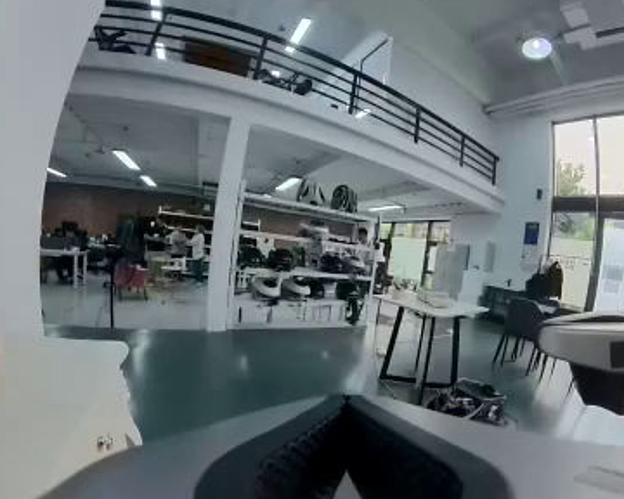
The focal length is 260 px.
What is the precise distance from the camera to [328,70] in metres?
3.254

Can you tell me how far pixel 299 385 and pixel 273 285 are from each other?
4.692ft

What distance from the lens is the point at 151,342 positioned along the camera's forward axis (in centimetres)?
223.7

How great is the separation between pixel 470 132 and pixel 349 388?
201.84 inches

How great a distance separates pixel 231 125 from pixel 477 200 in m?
4.224

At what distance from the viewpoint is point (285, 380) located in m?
1.916

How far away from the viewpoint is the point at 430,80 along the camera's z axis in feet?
12.983

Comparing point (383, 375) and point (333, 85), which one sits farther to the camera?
point (333, 85)

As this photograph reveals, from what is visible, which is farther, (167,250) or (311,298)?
(167,250)

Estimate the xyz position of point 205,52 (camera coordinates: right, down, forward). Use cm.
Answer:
(-126.2, -226.8, 258.9)

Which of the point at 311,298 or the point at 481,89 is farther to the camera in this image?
the point at 481,89

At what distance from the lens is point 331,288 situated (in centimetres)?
356.3

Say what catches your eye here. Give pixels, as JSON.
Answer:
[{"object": "small knob", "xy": [103, 442]}]

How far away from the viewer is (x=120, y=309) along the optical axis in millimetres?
3395

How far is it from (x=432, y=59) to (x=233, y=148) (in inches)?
153.45

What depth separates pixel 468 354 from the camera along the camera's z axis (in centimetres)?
256.2

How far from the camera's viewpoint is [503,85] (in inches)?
171.61

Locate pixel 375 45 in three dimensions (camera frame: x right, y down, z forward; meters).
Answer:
(0.993, -3.532, 3.831)
